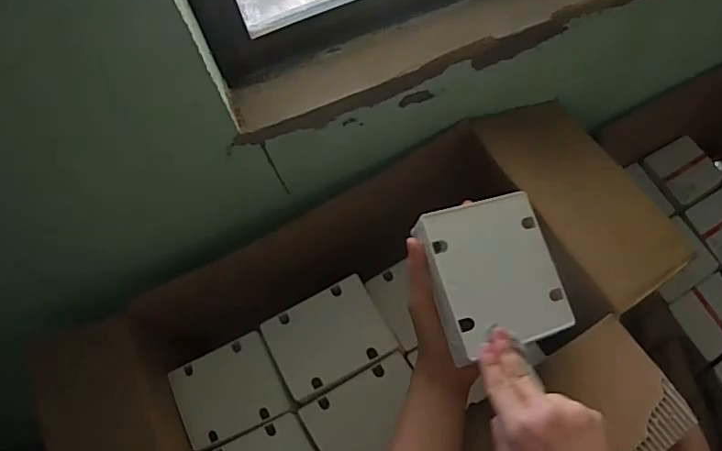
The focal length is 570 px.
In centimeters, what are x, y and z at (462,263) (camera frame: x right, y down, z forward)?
(8.5, 3.3, 47.5)

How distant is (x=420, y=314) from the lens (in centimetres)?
49.2

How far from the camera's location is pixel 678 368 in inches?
27.56

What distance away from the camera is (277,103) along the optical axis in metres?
0.558

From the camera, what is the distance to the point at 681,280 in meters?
0.789

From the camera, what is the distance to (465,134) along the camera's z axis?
0.666 meters

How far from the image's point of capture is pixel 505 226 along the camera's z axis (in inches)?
19.40

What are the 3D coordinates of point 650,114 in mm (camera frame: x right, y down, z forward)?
(468, -170, 821)

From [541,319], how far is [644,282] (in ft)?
0.526

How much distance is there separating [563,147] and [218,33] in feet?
1.382

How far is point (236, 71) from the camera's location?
0.590 meters

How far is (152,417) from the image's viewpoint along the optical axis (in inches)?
23.13

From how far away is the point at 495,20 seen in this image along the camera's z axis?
0.574 m

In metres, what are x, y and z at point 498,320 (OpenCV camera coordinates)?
(0.113, 0.081, 0.460)
